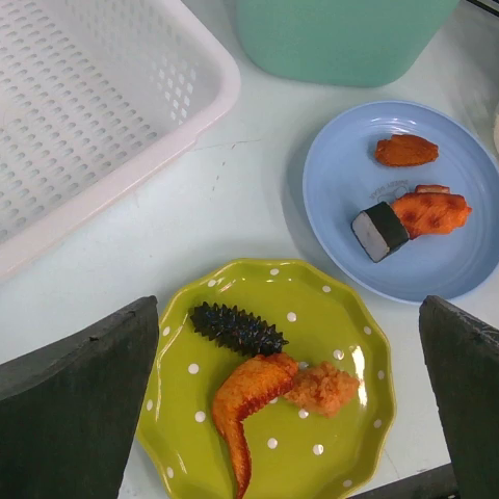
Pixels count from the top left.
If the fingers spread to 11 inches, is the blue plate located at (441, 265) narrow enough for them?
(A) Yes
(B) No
A
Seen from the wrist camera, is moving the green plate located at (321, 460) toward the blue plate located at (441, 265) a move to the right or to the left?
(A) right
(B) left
A
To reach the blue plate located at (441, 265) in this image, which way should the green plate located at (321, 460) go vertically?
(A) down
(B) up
B
